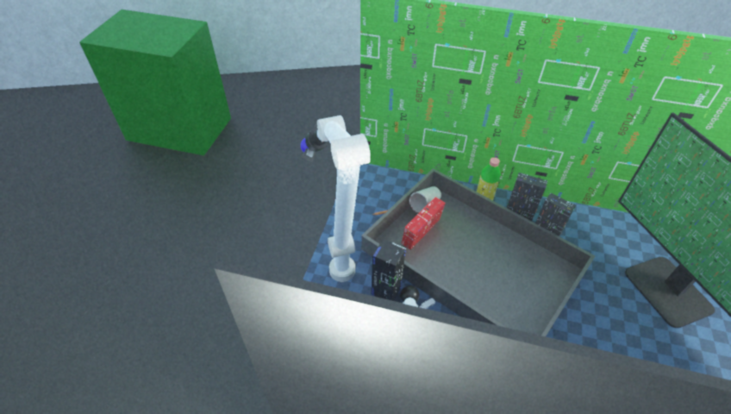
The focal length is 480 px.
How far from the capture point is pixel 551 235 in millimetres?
1513

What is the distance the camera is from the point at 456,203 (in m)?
1.69

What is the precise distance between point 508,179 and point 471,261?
1.750 ft

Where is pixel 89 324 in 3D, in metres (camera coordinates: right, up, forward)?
(-1.378, -0.587, 2.373)

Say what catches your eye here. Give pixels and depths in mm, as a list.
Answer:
- cup (421,201): 1664 mm
- box (387,270): 1308 mm

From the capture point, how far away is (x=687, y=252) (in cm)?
135.5

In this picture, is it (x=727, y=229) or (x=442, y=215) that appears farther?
(x=442, y=215)

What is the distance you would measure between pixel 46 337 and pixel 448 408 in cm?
214.8

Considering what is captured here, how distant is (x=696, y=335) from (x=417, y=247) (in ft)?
2.75

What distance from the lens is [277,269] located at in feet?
8.54

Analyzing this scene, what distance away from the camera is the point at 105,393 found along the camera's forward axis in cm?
214.8

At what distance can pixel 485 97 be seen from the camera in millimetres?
1667

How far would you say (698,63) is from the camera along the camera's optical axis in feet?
4.60

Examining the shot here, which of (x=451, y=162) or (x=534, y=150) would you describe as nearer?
(x=534, y=150)

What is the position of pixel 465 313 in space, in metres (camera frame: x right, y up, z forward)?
(0.287, -0.307, 1.372)

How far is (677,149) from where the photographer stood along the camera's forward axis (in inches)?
51.25

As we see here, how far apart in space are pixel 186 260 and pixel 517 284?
73.68 inches

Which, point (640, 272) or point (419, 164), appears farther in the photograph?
point (419, 164)
